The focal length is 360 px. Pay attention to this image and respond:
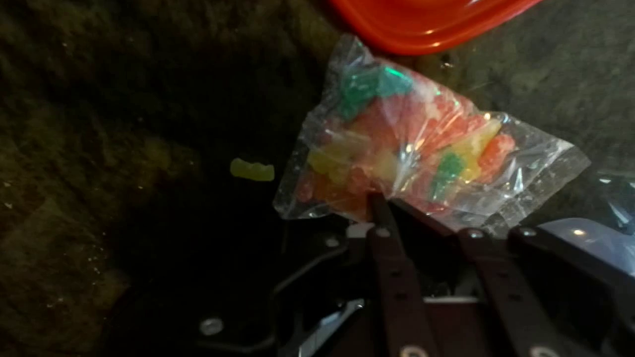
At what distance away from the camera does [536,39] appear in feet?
0.650

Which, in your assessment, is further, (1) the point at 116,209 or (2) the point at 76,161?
(1) the point at 116,209

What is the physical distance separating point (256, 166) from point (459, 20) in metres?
0.148

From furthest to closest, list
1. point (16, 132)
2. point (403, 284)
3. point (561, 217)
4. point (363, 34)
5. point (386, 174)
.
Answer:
point (561, 217) > point (16, 132) > point (363, 34) > point (386, 174) > point (403, 284)

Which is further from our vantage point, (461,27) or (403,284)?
(461,27)

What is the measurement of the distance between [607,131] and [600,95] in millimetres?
27

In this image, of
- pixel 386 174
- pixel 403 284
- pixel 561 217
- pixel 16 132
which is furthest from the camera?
pixel 561 217

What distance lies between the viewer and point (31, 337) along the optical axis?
0.370 m

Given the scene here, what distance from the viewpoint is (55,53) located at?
0.209m

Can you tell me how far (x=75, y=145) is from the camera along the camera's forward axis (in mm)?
242

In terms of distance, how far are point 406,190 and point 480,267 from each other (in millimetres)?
69

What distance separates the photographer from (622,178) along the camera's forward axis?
0.247 meters

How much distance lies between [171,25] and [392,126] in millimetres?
134

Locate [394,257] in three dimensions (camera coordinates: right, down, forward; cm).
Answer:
(2.1, 2.3, 10.6)

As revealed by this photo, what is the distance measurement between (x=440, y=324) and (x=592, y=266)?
0.177 feet

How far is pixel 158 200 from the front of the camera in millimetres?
266

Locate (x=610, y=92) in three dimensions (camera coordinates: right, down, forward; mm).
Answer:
(170, -51, 214)

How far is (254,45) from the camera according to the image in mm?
203

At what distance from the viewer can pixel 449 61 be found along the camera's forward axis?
206 mm

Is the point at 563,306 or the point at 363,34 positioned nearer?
the point at 563,306

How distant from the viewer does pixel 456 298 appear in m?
0.096

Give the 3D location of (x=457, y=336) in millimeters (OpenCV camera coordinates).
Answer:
(32, 36, 84)

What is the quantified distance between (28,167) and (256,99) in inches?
6.79
